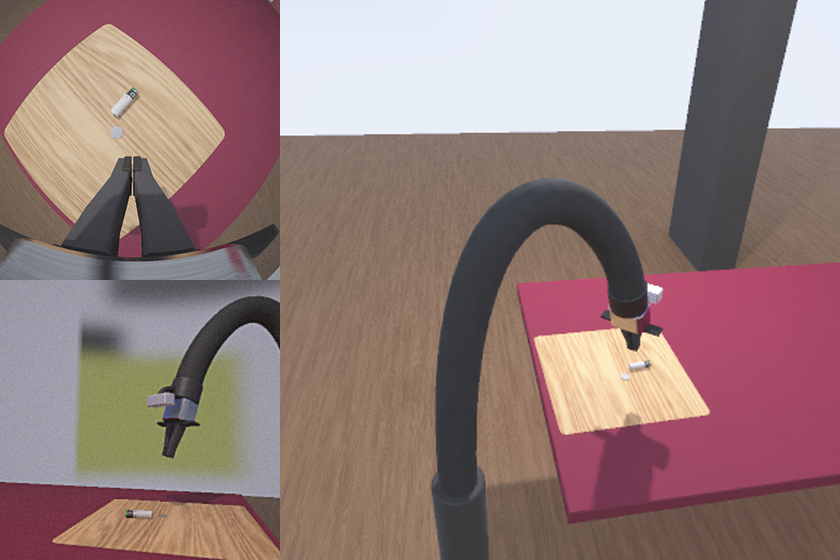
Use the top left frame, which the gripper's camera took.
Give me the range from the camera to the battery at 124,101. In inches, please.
~8 inches
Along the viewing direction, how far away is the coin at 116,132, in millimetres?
~216 millimetres
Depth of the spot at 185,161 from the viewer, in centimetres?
~23 centimetres
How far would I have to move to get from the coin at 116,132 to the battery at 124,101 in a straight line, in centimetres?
~5 centimetres
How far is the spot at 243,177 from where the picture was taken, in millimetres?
~235 millimetres
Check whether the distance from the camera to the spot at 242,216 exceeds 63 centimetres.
yes
